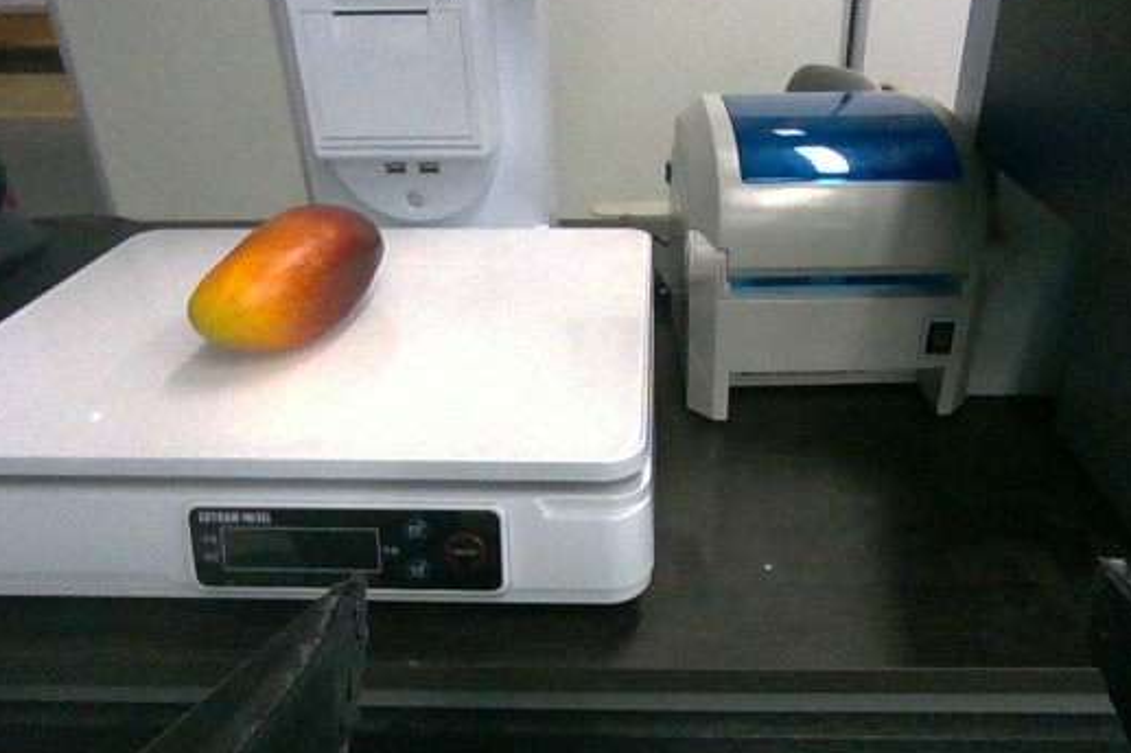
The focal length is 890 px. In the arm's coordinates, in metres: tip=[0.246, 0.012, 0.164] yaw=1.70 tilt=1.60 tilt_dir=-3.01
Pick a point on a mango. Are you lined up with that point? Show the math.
Mango: at (305, 265)
Where the gripper would land, going straight down: below the picture
Offset right in the picture ≈ -0.172 m
Offset up in the picture ≈ 0.324 m
Picture right, in the arm's axes = (cos(yaw), sin(yaw)) = (cos(1.70), sin(1.70)) = (-0.129, 0.992)
Picture up, in the arm's axes = (-sin(yaw), cos(yaw)) = (-0.992, -0.129)
Move = offset right × picture right + offset up × picture up = -0.172 × (-0.129, 0.992) + 0.324 × (-0.992, -0.129) = (-0.299, -0.212) m
New position = tip + move = (0.246, 0.012) + (-0.299, -0.212) = (-0.053, -0.200) m
Length of the move = √((-0.299)² + (-0.212)²) = 0.367 m
Lined up (within 0.02 m)? 0.367 ≥ 0.02, so no
